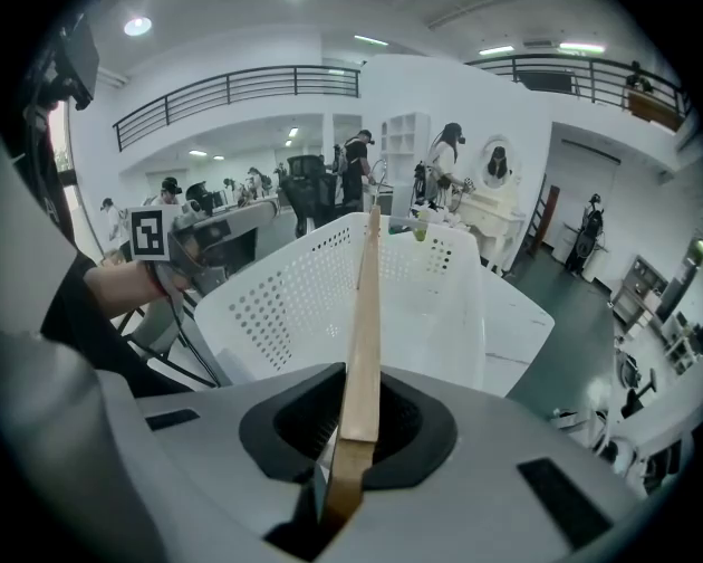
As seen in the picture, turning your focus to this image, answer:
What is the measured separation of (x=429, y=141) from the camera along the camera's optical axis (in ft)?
6.434

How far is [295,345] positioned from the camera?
0.306 metres

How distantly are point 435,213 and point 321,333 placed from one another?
1.499ft

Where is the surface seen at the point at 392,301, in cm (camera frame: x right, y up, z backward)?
(10.4, -5.0, -42.4)

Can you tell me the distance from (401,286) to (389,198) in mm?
2382

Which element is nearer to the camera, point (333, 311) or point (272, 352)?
point (272, 352)

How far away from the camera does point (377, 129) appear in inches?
101.42

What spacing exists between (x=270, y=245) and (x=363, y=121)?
349.9cm

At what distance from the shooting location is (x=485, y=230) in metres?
1.430

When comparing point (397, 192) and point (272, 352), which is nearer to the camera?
point (272, 352)

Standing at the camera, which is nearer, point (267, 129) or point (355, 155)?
point (355, 155)

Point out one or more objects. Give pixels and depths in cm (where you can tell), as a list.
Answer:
- container (283,308): 26.3 cm
- wooden hanger (362,330)

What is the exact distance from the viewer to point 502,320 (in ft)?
1.181

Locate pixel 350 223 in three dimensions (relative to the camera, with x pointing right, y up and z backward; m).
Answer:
(-0.001, 0.128, -0.364)

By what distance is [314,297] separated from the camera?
0.321m

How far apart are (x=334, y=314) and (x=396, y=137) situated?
124.66 inches

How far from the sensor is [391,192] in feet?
7.568

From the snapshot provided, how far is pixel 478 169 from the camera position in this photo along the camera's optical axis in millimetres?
1538
